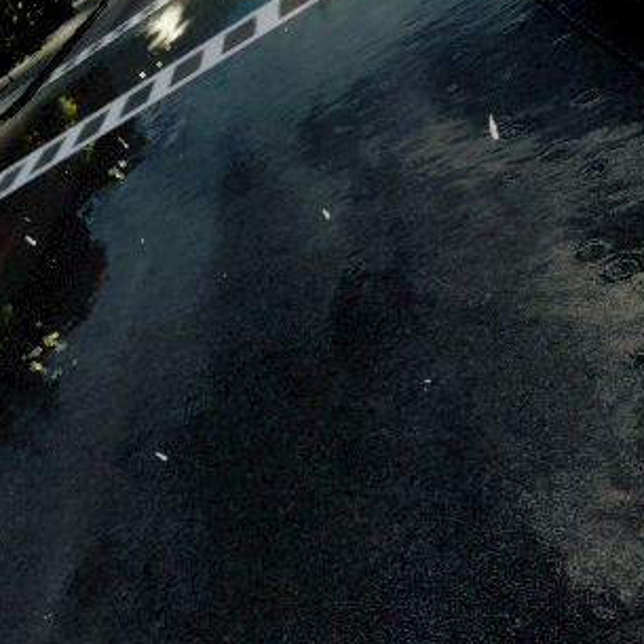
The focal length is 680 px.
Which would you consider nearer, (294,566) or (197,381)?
(294,566)

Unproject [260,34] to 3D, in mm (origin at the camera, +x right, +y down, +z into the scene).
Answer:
(-1450, -5910, 15546)

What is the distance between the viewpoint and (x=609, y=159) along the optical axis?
5961 mm

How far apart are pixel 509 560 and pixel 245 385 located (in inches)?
109

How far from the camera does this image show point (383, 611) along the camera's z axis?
11.4 ft

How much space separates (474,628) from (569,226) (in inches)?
127

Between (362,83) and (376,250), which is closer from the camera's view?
(376,250)

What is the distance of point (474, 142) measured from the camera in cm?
721

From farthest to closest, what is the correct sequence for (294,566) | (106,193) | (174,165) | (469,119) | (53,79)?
(53,79)
(106,193)
(174,165)
(469,119)
(294,566)

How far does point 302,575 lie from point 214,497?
1097 mm

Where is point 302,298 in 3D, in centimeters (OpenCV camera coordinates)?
(-21, -18, 632)

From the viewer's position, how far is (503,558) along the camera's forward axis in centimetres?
347

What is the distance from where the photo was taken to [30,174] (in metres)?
16.9

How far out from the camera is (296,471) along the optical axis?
455 cm

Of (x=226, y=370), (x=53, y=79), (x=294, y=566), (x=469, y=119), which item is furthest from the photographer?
(x=53, y=79)

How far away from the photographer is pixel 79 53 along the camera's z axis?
32.0m

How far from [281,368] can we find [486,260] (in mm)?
1734

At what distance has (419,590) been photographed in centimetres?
349

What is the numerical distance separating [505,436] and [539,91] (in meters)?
4.41

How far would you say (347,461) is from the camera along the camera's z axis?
4.45 metres

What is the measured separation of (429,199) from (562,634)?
4.41 meters

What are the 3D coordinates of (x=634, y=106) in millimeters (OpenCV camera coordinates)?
(2426, -1645, 6421)

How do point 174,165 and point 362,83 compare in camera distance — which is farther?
point 174,165
